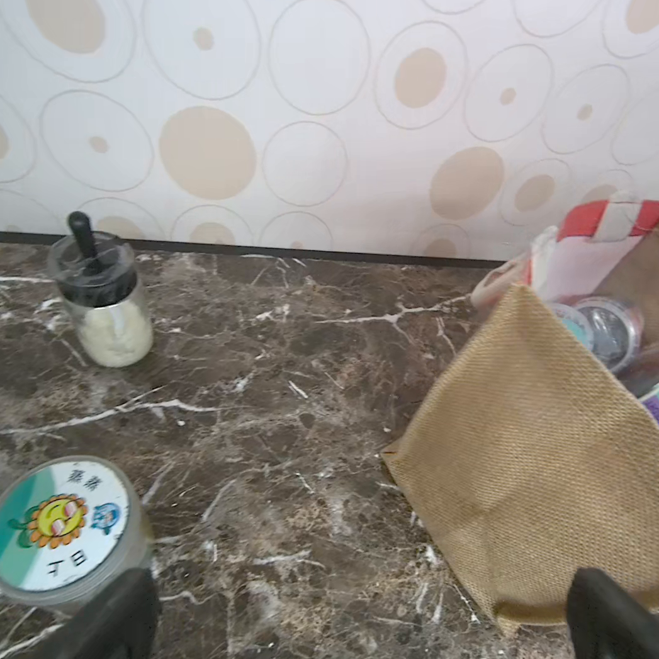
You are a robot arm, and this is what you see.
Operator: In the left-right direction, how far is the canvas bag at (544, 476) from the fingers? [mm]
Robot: 123 millimetres right.
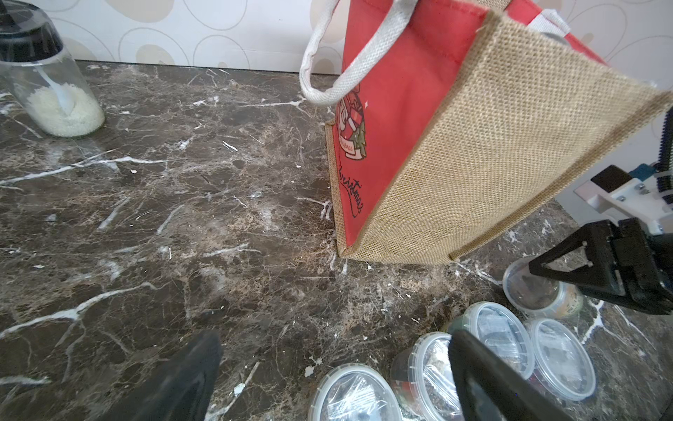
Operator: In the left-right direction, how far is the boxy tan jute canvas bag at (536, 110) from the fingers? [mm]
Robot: 139 millimetres right.
